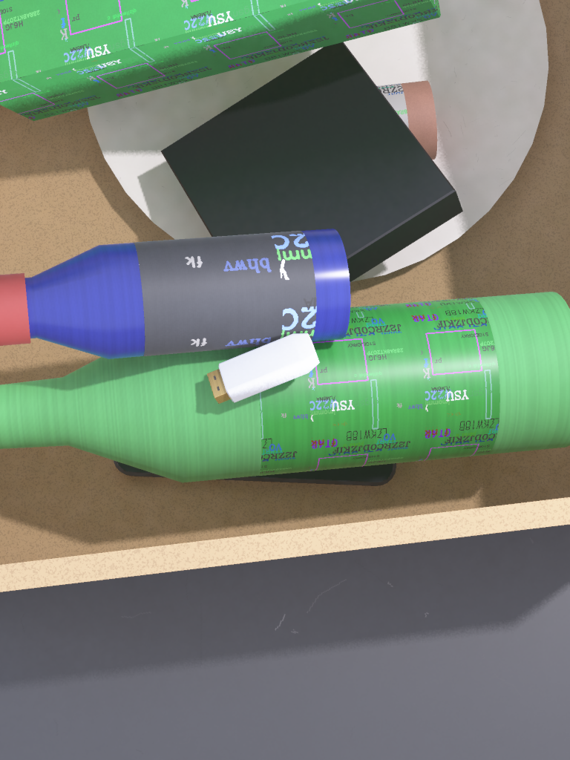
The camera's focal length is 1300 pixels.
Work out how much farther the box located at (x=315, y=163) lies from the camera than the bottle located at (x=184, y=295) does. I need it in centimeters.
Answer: 10.9 cm
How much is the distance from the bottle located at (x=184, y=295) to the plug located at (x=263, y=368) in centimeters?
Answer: 4.7 cm
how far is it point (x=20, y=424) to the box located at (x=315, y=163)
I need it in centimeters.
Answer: 19.7 cm
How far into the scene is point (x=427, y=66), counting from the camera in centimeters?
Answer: 73.8 cm
